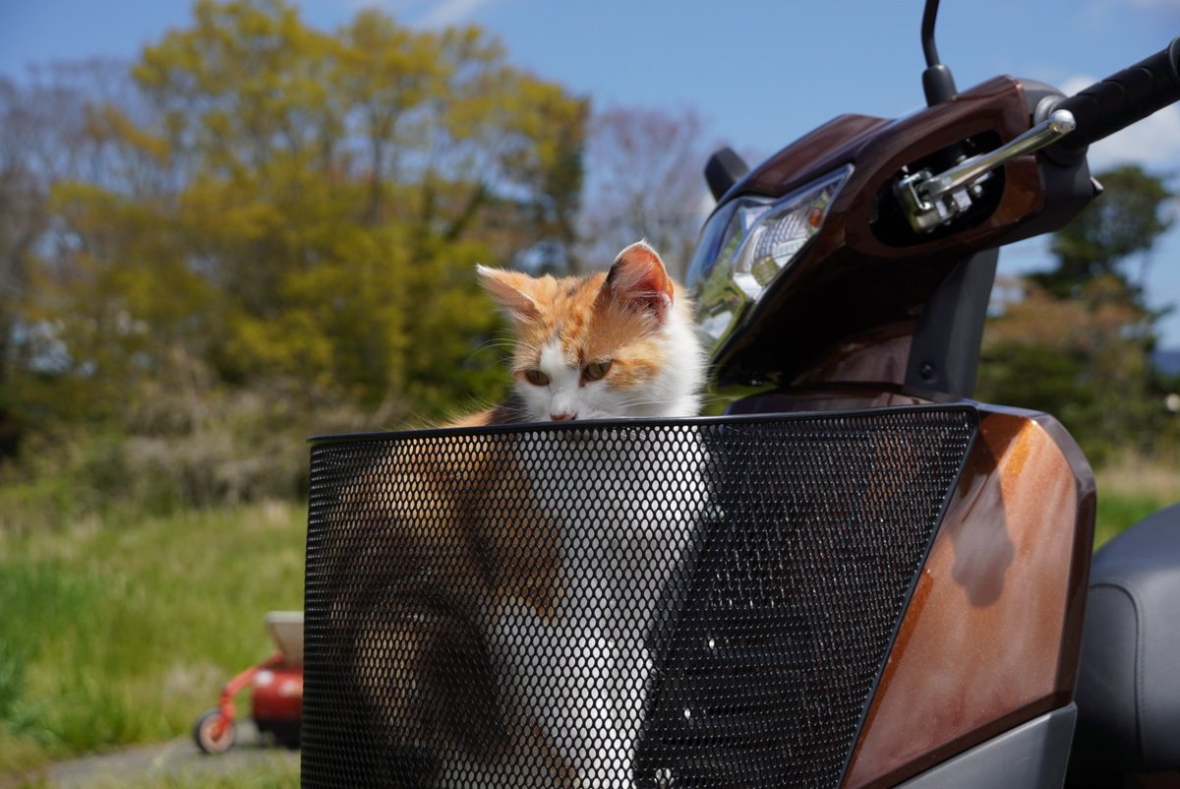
the brake lever at (969, 176) how wide -> 0.021 m.
The calico kitten at (598, 342): how wide? -> 0.121 m.
What is the distance between the camera and the brake lever at (969, 176)? -> 0.919 m.
How long is the basket rim at (641, 424), as best you can tell? -> 0.348 m.
How distant is the calico kitten at (598, 342) from the brake lever at (969, 176)? -> 0.272 m.
between the basket rim at (641, 424) and the headlight lens at (754, 251) which is further from camera -> The headlight lens.
